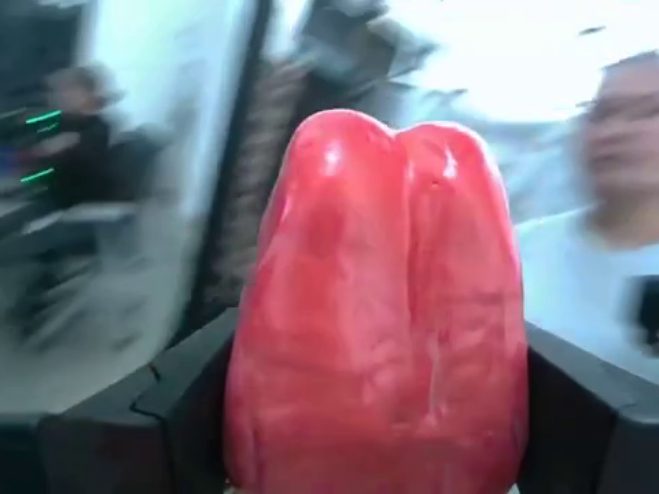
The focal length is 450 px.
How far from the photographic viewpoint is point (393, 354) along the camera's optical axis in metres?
0.08

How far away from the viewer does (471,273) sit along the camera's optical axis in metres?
0.08

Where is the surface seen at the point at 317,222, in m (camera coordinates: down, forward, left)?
(-0.004, 0.076, 0.002)

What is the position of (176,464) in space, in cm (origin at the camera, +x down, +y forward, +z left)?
(3.3, 6.5, 2.3)

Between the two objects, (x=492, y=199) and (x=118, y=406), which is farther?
(x=492, y=199)

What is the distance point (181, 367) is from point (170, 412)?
0.01 metres

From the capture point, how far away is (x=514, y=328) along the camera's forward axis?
0.08 metres

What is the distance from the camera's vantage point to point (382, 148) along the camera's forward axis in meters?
0.08

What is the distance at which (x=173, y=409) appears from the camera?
0.06 metres

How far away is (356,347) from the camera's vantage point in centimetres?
7.5

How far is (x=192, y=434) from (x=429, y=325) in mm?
43

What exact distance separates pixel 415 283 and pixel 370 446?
1.15 inches

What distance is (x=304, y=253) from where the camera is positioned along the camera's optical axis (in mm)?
76

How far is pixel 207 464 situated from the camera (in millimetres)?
78

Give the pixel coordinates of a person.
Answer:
[641,206]

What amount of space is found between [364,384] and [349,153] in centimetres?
4.0
